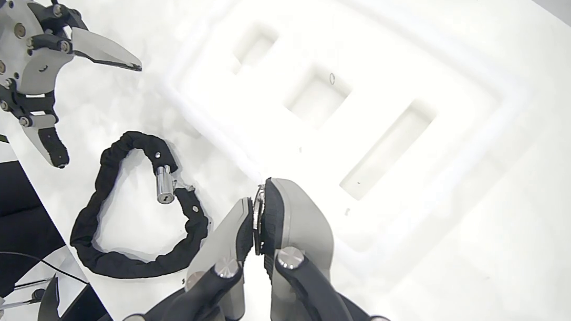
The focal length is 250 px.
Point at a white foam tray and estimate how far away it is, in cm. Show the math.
Location: (310, 79)
Edge pixels: (269, 175), (404, 11)
Size in pixels = √((404 − 269)² + (175 − 11)²) = 212 px
True size ≈ 18.9 cm
Depth = focal length × true size ÷ size in pixels = 250 × 18.9 ÷ 212 = 22.3 cm
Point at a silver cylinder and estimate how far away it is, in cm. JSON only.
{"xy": [165, 180], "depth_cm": 28.3}
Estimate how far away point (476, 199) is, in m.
0.217
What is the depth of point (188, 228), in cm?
27.9
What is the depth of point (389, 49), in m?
0.215
